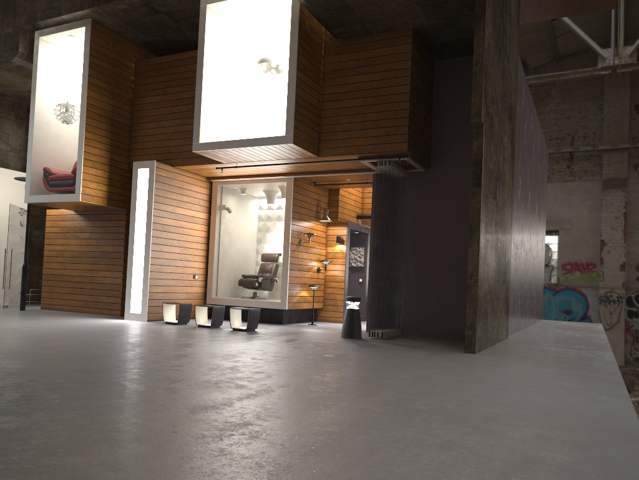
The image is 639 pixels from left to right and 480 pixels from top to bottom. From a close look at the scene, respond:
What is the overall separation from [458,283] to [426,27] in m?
4.31

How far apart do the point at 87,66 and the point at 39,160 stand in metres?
2.22

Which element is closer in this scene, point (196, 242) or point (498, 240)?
point (498, 240)

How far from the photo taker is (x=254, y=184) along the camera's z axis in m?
11.7

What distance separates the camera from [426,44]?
9.52m

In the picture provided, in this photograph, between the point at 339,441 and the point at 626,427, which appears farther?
the point at 626,427

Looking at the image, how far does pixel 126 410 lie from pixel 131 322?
7052 millimetres

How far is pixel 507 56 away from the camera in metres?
9.50

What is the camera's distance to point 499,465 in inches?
110

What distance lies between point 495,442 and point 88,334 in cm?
630

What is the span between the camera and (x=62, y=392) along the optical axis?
4.00 meters

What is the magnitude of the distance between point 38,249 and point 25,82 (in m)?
4.34

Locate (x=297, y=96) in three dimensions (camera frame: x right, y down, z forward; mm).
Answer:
(-346, -2744, 8876)

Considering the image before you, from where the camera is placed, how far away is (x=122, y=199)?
1143cm

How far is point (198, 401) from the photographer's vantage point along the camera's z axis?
3.91 m

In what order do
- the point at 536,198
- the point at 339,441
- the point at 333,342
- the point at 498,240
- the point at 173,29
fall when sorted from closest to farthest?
the point at 339,441, the point at 333,342, the point at 498,240, the point at 173,29, the point at 536,198

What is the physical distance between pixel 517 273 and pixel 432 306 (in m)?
3.12

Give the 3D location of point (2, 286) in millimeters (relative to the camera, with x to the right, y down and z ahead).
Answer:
(-7407, 440, 12901)

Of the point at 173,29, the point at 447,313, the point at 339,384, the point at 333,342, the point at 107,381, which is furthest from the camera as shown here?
the point at 173,29

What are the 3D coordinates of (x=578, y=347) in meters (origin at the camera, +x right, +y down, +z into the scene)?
(4.38, 1.35, 9.34)

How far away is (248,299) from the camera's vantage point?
11.7m

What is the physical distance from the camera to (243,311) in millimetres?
11858

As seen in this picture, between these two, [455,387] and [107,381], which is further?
[455,387]
